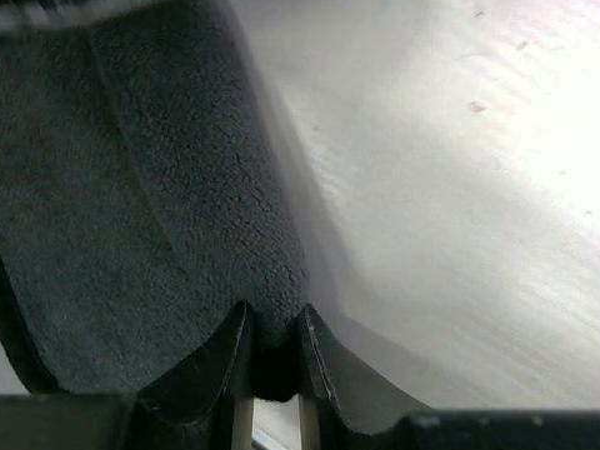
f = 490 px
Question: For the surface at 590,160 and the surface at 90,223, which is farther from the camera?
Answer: surface at 90,223

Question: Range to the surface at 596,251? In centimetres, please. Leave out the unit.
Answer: 12.9

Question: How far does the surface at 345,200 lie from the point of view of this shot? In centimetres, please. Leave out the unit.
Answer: 14.8

